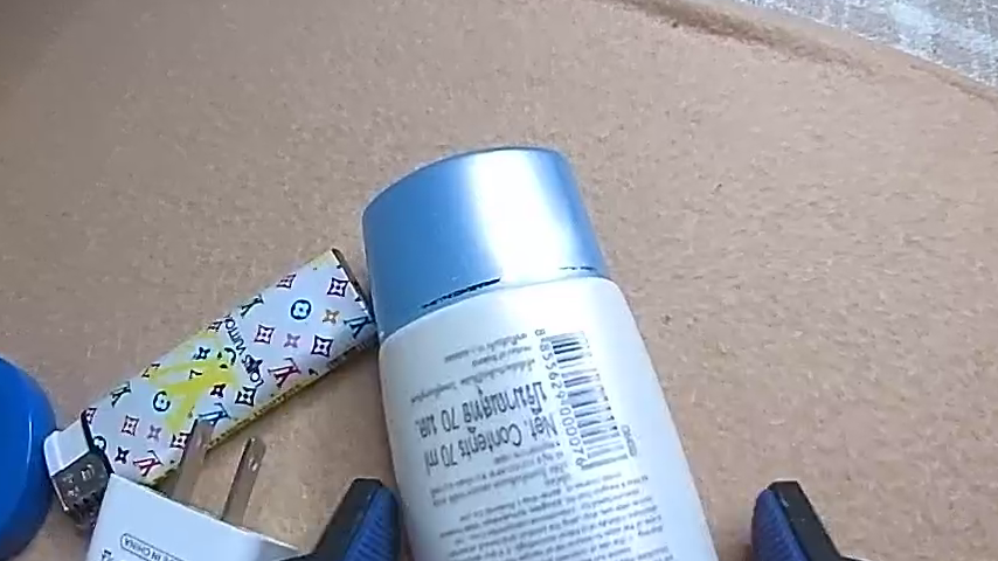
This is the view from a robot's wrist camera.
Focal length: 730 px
The camera's distance to the patterned lighter comes out to 136mm.
From one end to the other, the blue cap at (475, 221) is roughly 41mm.
The distance from the blue cap at (475, 221) to the patterned lighter at (306, 321) is 42mm.
